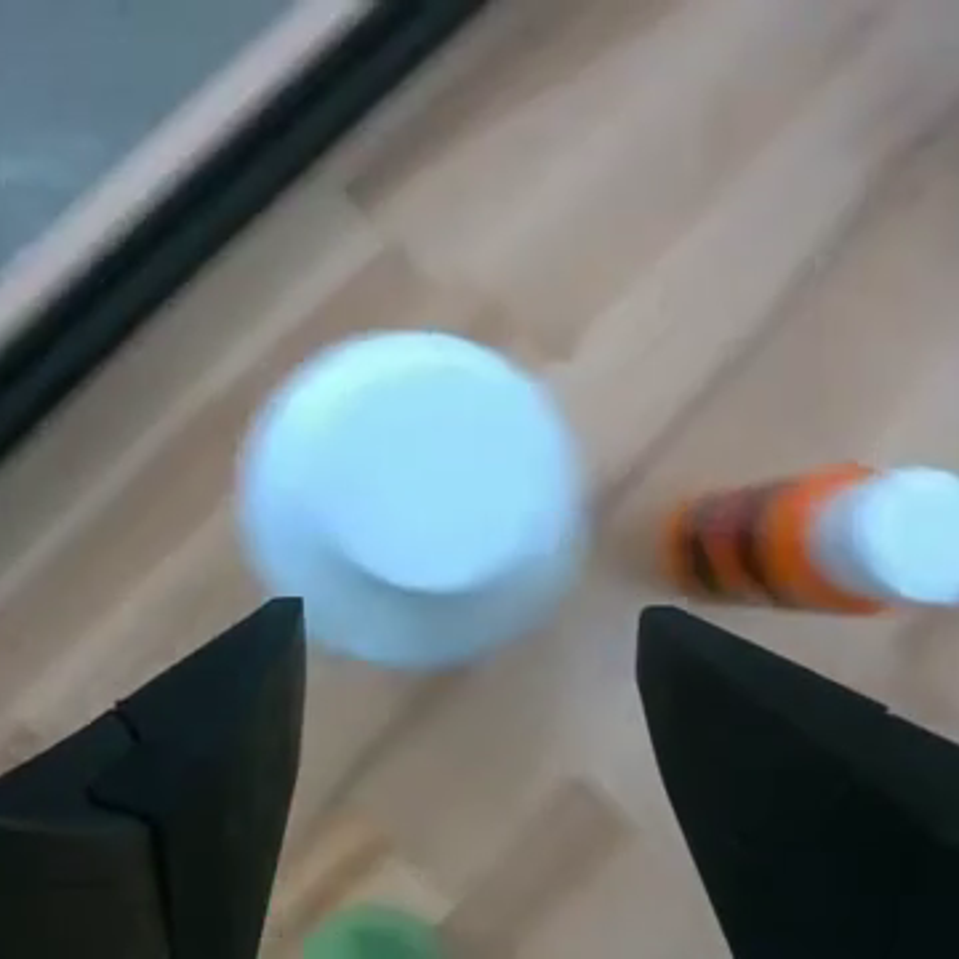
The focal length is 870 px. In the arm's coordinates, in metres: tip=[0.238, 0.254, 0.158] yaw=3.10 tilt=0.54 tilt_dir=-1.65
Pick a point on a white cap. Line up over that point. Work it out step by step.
White cap: at (912, 528)
Spot straight below the gripper: (469, 640)
Error right in the picture ≈ 0.091 m
Error up in the picture ≈ 0.022 m
Picture right, in the arm's axes = (cos(yaw), sin(yaw)) = (cos(3.10), sin(3.10)) = (-0.999, 0.042)
Picture up, in the arm's axes = (-sin(yaw), cos(yaw)) = (-0.042, -0.999)
Move = error right · picture right + error up · picture up = 0.091 · (-0.999, 0.042) + 0.022 · (-0.042, -0.999) = (-0.092, -0.018) m
Goal = tip + move = (0.238, 0.254) + (-0.092, -0.018) = (0.146, 0.236) m
Distance to move = √((-0.092)² + (-0.018)²) = 0.094 m
Already lined up (within 0.02 m)? 0.094 ≥ 0.02, so no
